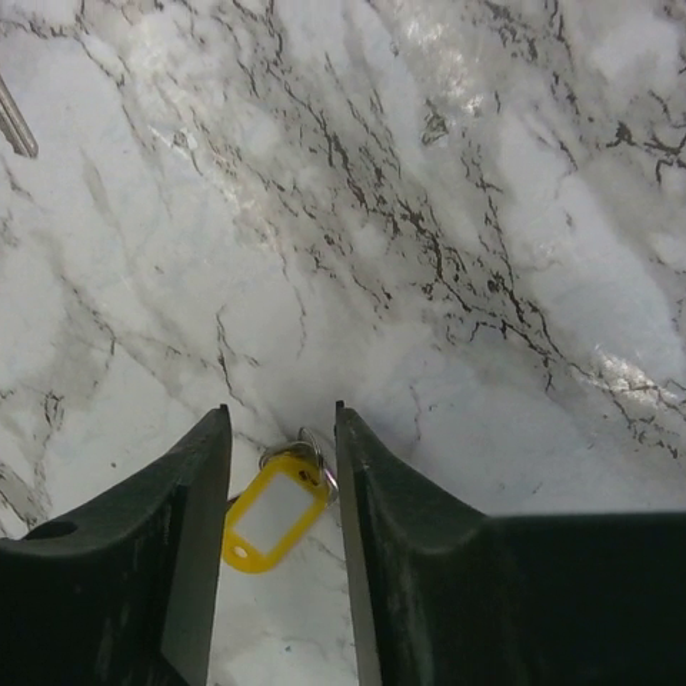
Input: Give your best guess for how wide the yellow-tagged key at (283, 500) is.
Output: About 0.022 m
